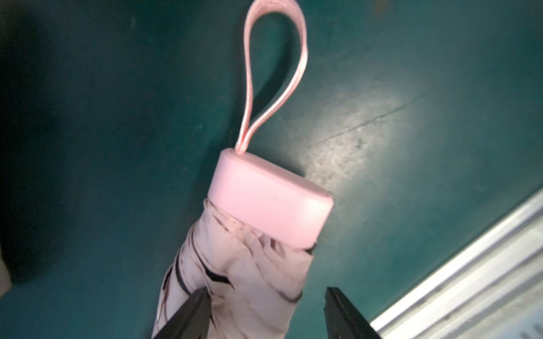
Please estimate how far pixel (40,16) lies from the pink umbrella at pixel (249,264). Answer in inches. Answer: I'd say 5.1 inches.
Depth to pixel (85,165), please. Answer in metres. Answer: Roughly 0.098 metres.
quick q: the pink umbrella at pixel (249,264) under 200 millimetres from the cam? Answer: Yes
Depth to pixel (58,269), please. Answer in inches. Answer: 4.6 inches, roughly.
